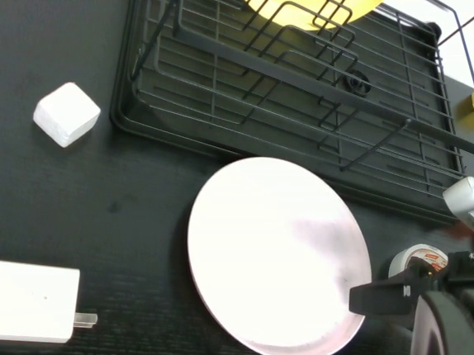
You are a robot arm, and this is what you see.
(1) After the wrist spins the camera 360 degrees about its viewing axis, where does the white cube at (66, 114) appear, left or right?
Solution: left
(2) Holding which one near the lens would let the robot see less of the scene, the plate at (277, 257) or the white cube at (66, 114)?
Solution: the plate
